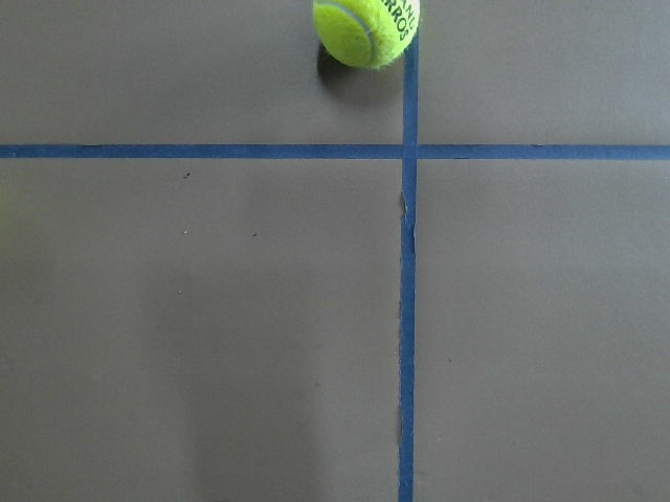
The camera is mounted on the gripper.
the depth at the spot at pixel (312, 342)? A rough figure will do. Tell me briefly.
Estimated at 35 cm.
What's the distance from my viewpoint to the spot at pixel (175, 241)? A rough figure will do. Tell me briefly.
Looks like 35 cm.
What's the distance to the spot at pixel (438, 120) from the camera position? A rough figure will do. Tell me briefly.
Close to 34 cm.
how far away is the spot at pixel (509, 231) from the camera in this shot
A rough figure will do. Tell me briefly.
I'd estimate 34 cm.
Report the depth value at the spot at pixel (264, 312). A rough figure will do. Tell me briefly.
I'd say 35 cm.
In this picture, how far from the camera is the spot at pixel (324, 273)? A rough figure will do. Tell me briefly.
Somewhere near 35 cm.
